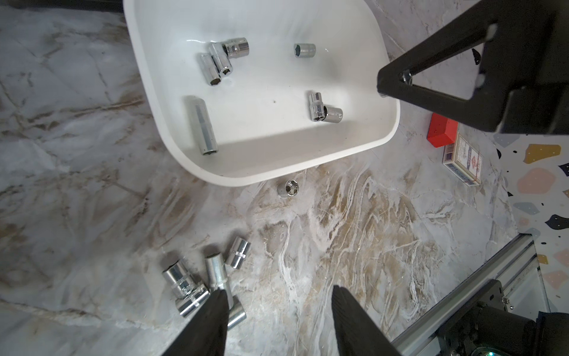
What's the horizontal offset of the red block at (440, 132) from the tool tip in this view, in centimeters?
Right 26.4cm
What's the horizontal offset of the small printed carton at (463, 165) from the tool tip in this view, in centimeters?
Right 31.9cm
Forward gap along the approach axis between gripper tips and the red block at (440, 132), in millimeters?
268mm
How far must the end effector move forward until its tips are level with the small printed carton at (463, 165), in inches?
10.4in
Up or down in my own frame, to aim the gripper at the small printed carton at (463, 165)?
Down
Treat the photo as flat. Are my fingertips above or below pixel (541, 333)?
Above
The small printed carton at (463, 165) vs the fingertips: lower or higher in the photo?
Higher
